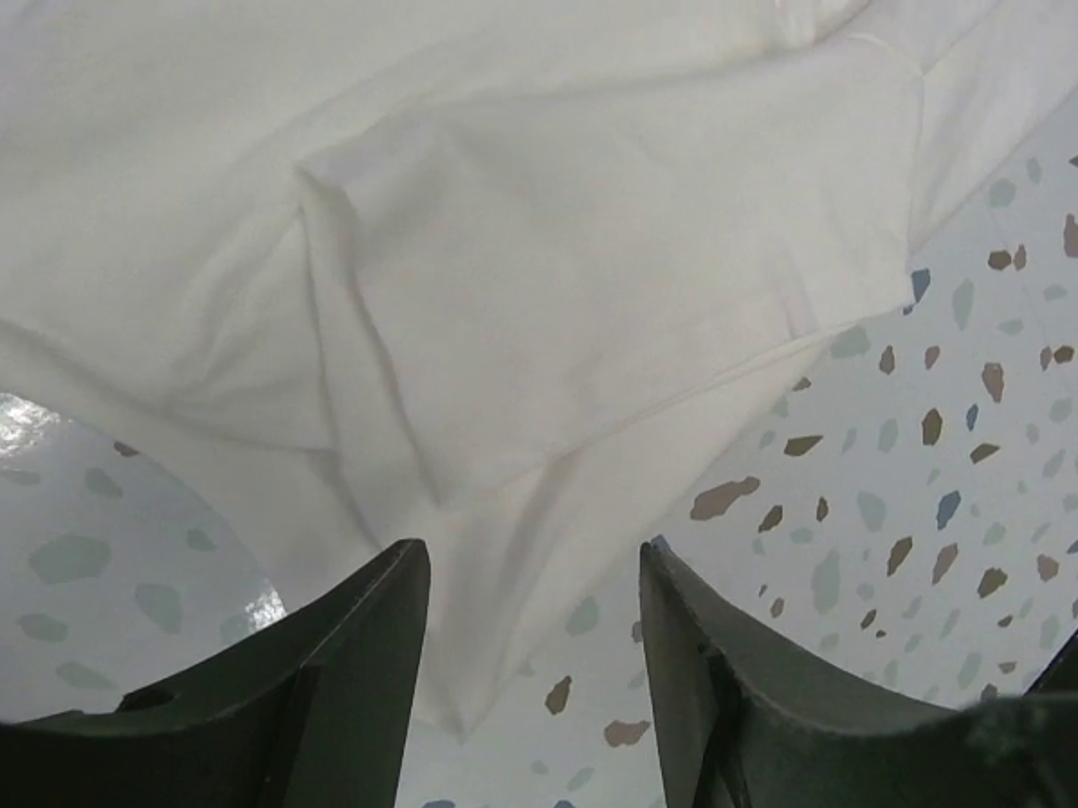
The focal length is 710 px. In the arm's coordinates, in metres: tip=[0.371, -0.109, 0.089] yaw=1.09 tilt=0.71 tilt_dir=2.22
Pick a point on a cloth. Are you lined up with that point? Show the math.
Cloth: at (175, 298)
Where the gripper would land if lowered vertically: (454, 466)
Gap right in the image ≈ -0.072 m
Gap up in the image ≈ 0.052 m
Image right, in the arm's axes = (cos(yaw), sin(yaw)) = (cos(1.09), sin(1.09)) = (0.462, 0.887)
Image up, in the arm's axes = (-sin(yaw), cos(yaw)) = (-0.887, 0.462)
Move = gap right × image right + gap up × image up = -0.072 × (0.462, 0.887) + 0.052 × (-0.887, 0.462) = (-0.079, -0.040) m
Goal = tip + move = (0.371, -0.109) + (-0.079, -0.040) = (0.292, -0.149) m
Distance to move = √((-0.079)² + (-0.040)²) = 0.089 m
Lined up (within 0.02 m)? 0.089 ≥ 0.02, so no
